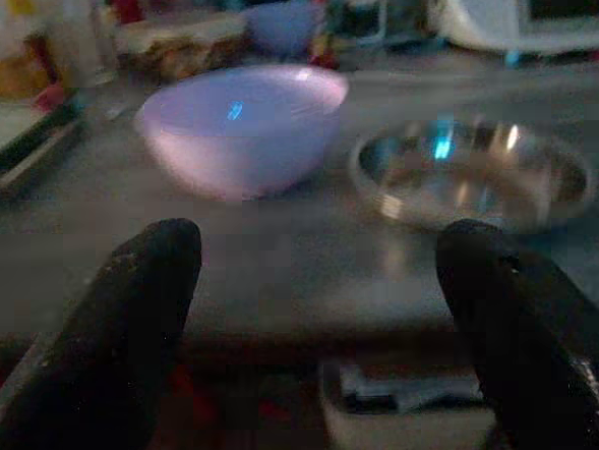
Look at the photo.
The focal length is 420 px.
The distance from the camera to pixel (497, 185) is 0.27 m.
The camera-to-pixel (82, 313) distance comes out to 0.06 m.
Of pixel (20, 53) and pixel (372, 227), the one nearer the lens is pixel (372, 227).
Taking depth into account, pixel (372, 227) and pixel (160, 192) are 0.16 m apart.
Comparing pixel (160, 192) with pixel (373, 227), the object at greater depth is pixel (160, 192).
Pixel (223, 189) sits 0.27 m from the camera.
